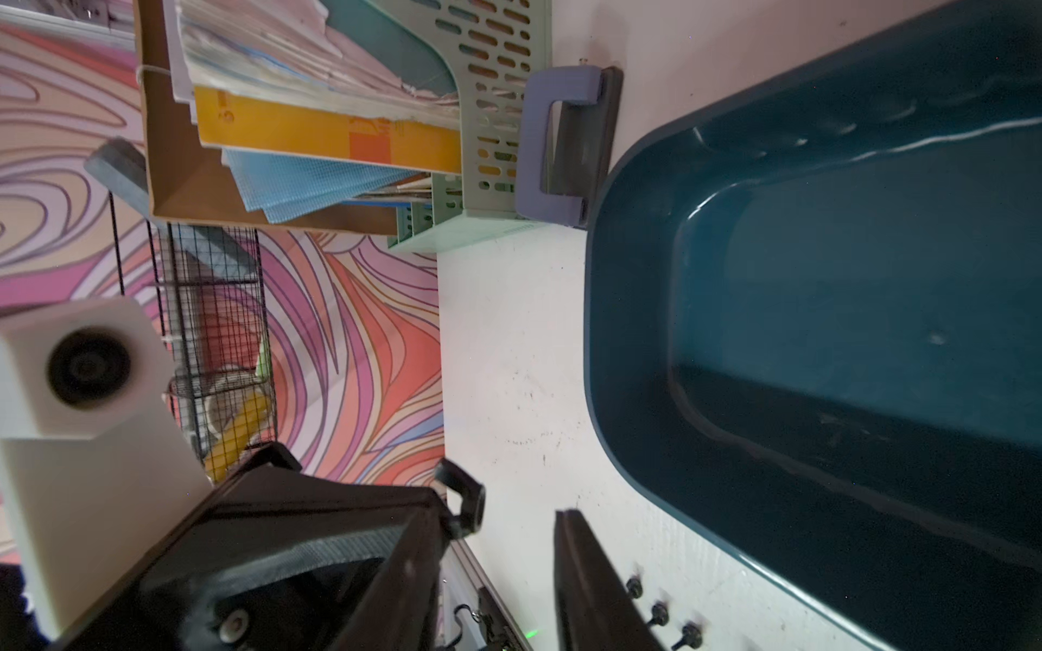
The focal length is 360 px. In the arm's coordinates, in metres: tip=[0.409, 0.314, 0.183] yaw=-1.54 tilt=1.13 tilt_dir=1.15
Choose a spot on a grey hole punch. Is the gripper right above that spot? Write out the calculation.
Grey hole punch: pixel (564, 147)
Where the gripper would land: (818, 431)
Error right in the picture ≈ -0.170 m
Error up in the picture ≈ 0.176 m
Picture right, in the arm's axes = (cos(yaw), sin(yaw)) = (cos(-1.54), sin(-1.54)) = (0.031, -1.000)
Picture up, in the arm's axes = (-sin(yaw), cos(yaw)) = (1.000, 0.031)
Move = error right * picture right + error up * picture up = -0.170 * (0.031, -1.000) + 0.176 * (1.000, 0.031) = (0.171, 0.175) m
New position = tip + move = (0.409, 0.314) + (0.171, 0.175) = (0.580, 0.489) m
Distance to move = sqrt(0.171^2 + 0.175^2) = 0.245 m
Lined up (within 0.02 m)? 0.245 >= 0.02, so no
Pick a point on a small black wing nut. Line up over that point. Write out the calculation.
Small black wing nut: pixel (659, 614)
Where the gripper would land: (818, 431)
Error right in the picture ≈ -0.088 m
Error up in the picture ≈ -0.152 m
Picture right, in the arm's axes = (cos(yaw), sin(yaw)) = (cos(-1.54), sin(-1.54)) = (0.031, -1.000)
Picture up, in the arm's axes = (-sin(yaw), cos(yaw)) = (1.000, 0.031)
Move = error right * picture right + error up * picture up = -0.088 * (0.031, -1.000) + (-0.152) * (1.000, 0.031) = (-0.155, 0.083) m
New position = tip + move = (0.409, 0.314) + (-0.155, 0.083) = (0.254, 0.397) m
Distance to move = sqrt((-0.155)^2 + 0.083^2) = 0.176 m
Lined up already (within 0.02 m)? 0.176 >= 0.02, so no
